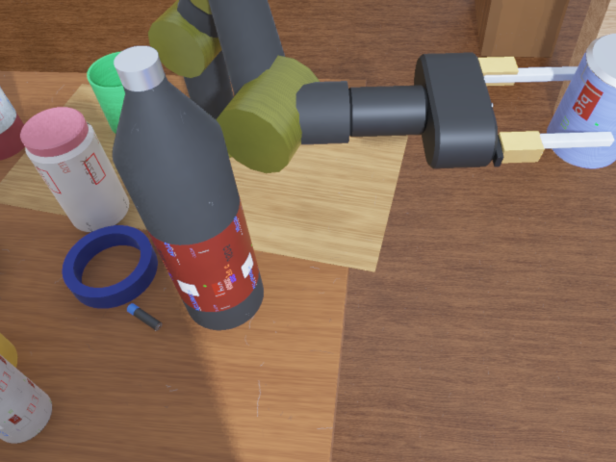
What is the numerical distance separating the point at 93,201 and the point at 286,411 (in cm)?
33.2

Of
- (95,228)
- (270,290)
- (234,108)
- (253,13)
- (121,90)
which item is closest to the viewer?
(234,108)

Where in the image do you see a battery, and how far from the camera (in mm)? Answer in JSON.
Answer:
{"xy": [144, 317], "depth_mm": 609}

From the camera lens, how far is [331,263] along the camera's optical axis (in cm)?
64.5

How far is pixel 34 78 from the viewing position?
3.002ft

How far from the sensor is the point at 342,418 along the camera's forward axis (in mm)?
1329

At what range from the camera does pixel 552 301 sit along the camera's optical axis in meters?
1.473

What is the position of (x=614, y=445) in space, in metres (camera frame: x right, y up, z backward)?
(0.701, -0.490, -1.236)

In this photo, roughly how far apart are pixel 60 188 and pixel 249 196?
22.0 cm

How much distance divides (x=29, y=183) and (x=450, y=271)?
3.702 ft

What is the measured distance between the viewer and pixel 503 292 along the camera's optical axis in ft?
4.934

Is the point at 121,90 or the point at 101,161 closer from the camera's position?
the point at 101,161

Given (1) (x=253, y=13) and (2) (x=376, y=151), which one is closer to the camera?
(1) (x=253, y=13)

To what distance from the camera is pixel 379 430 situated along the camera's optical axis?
1303mm

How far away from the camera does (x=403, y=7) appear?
7.934ft

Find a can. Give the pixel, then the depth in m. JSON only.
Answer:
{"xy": [611, 95], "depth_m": 0.461}

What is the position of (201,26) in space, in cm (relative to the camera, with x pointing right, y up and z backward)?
(-11.7, 22.5, -61.5)

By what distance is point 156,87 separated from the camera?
39.2 cm

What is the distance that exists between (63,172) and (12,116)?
239 millimetres
